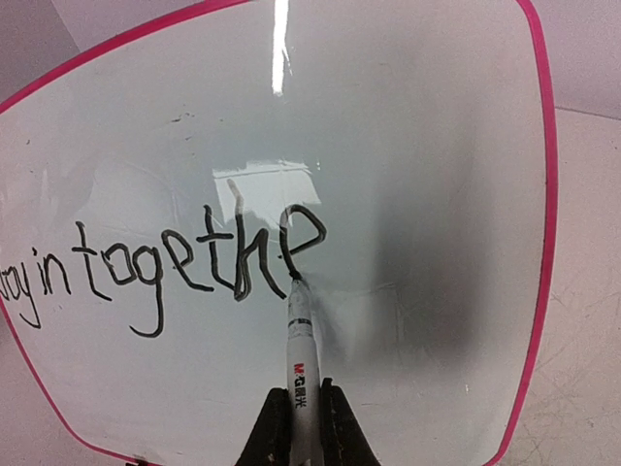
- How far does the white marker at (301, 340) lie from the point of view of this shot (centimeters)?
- 10.7 centimetres
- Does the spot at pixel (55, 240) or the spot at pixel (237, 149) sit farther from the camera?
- The spot at pixel (55, 240)
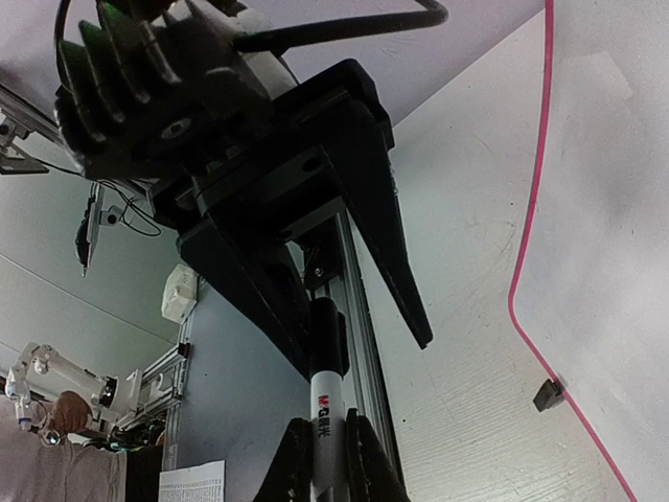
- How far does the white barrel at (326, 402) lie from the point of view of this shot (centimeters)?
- 9.8 centimetres
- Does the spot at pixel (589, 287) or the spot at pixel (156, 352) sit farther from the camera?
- The spot at pixel (156, 352)
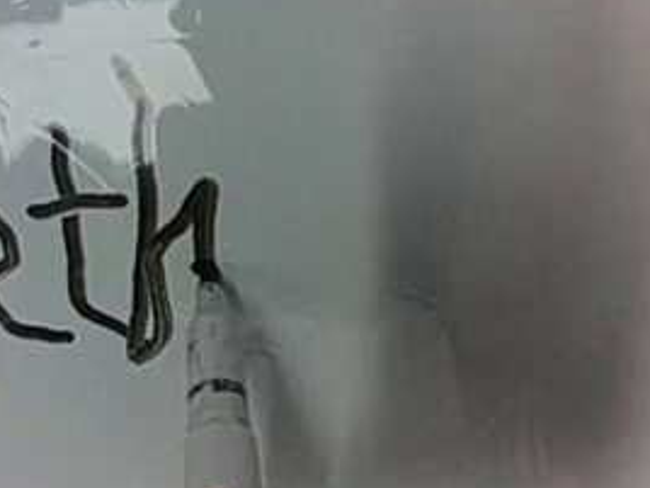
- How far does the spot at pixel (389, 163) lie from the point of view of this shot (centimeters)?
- 13.2 centimetres
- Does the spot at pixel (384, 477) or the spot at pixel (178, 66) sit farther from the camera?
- The spot at pixel (384, 477)
